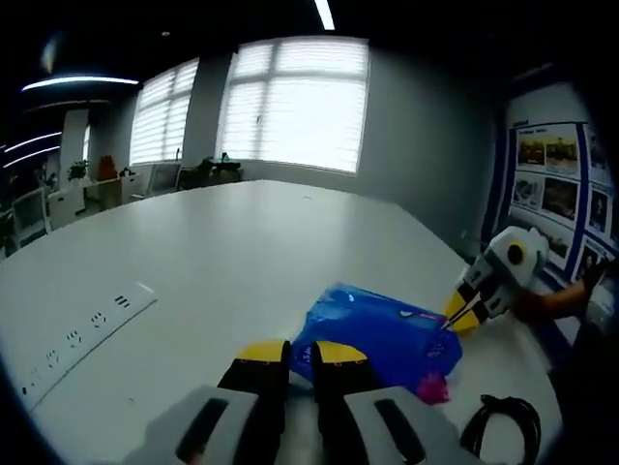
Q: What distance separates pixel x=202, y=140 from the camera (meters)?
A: approximately 2.321 meters
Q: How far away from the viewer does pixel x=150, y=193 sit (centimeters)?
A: approximately 171.1 centimeters
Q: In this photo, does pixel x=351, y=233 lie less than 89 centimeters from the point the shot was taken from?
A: yes
